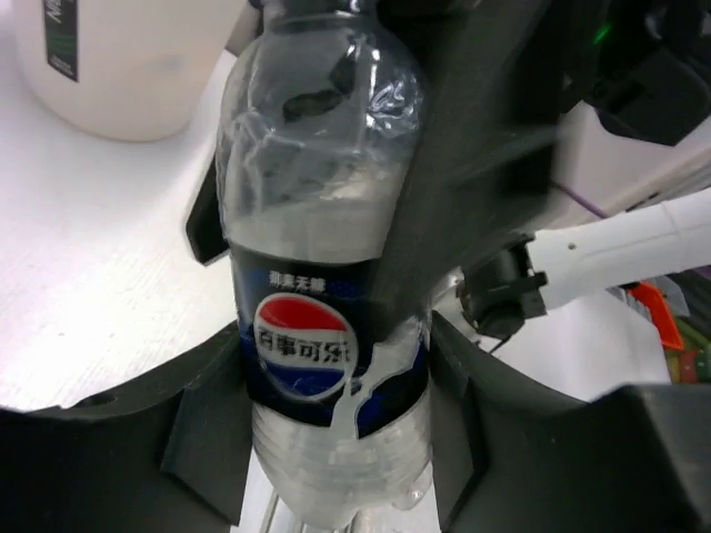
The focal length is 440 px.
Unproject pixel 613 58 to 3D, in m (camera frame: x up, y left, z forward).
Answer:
(0.093, -0.111, 0.187)

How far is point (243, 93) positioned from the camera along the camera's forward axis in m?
0.093

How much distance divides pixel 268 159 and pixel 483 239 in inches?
2.50

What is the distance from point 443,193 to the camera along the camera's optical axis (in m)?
0.097

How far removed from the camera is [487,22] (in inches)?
3.87

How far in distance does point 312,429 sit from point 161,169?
39.6 centimetres

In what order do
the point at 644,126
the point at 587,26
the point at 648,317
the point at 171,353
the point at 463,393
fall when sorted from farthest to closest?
the point at 648,317
the point at 171,353
the point at 644,126
the point at 587,26
the point at 463,393

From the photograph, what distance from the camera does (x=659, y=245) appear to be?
36.5 centimetres

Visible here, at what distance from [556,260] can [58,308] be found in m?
0.412

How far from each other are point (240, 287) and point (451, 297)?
39.5cm

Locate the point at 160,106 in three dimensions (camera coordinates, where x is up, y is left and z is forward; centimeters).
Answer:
(15.5, 18.4, 39.9)

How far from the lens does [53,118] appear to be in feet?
1.295

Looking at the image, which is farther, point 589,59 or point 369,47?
point 589,59

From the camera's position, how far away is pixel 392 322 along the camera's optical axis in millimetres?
104

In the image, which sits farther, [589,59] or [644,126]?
[644,126]

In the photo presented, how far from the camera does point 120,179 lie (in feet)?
1.321

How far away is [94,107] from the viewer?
384mm
